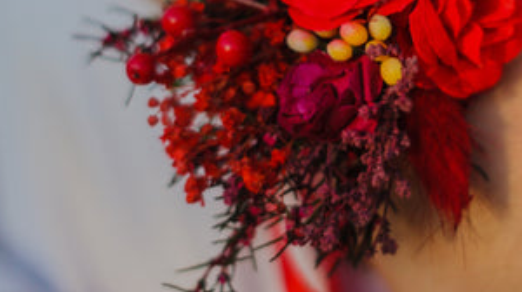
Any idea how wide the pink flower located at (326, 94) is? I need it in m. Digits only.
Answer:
0.023
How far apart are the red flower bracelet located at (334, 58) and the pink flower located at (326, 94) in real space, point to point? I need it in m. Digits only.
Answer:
0.008
